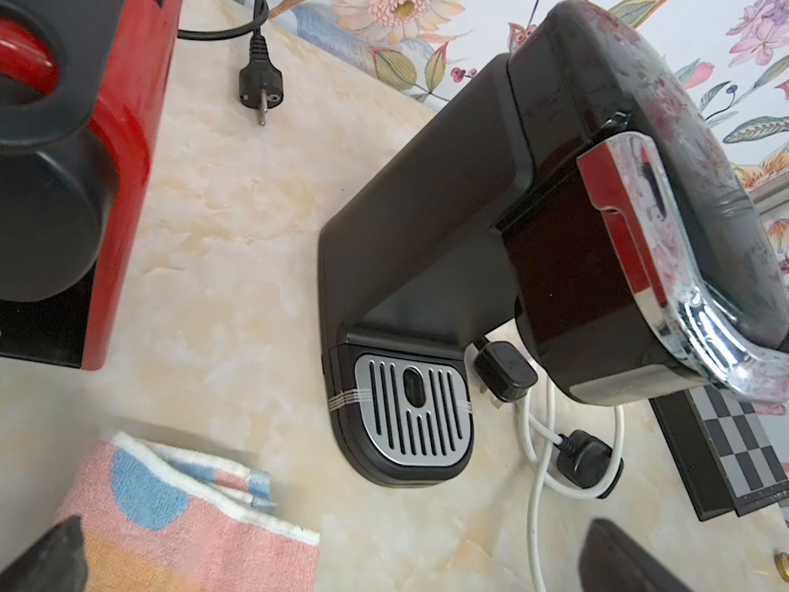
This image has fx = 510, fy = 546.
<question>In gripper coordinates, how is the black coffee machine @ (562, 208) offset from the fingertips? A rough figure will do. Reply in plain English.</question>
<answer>Roughly 0.10 meters to the right, 0.00 meters up and 0.16 meters forward.</answer>
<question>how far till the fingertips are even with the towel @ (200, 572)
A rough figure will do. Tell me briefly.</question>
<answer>About 0.08 meters along the axis.</answer>
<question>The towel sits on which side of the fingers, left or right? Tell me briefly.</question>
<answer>Left, judging by the image.</answer>
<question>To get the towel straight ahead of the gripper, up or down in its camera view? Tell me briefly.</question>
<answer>Down, as the camera sees it.</answer>
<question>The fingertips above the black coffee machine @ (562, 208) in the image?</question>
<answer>No.</answer>
